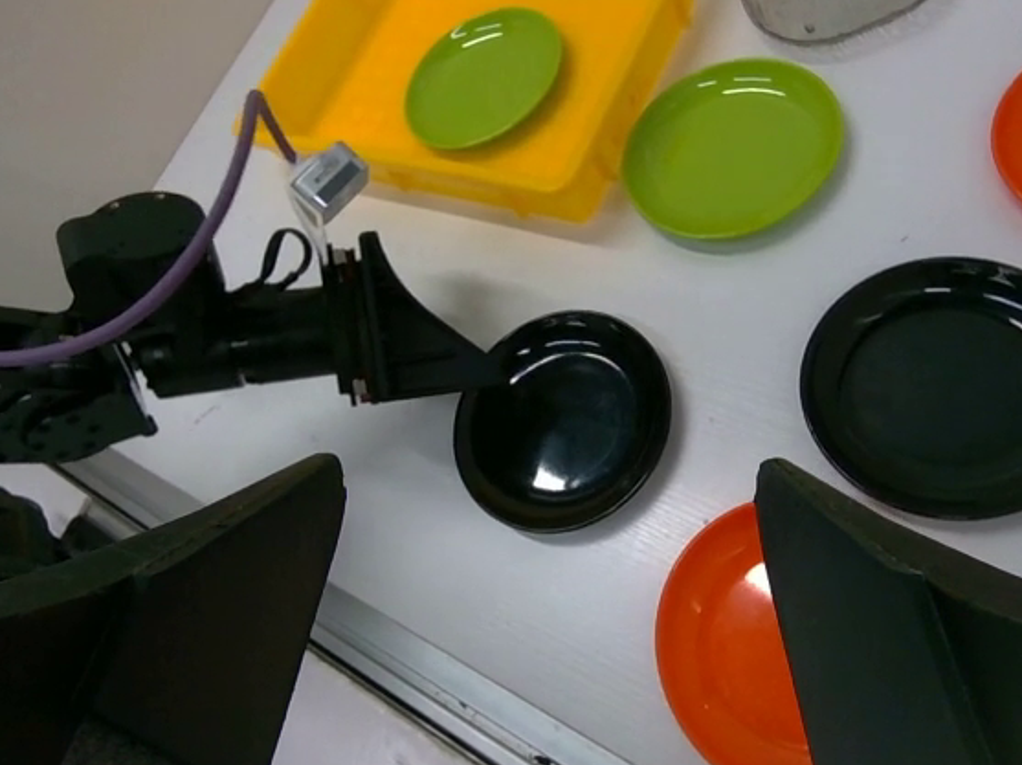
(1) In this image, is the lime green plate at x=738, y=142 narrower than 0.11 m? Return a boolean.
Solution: False
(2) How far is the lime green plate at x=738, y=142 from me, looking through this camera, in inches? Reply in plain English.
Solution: The lime green plate at x=738, y=142 has a depth from the camera of 19.8 in.
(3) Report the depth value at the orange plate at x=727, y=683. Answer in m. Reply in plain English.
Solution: Seen from the camera, the orange plate at x=727, y=683 lies at a depth of 0.379 m.
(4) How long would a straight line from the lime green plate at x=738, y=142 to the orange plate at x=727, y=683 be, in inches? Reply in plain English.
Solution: Taking depth into account, the lime green plate at x=738, y=142 and the orange plate at x=727, y=683 are 13.9 in apart.
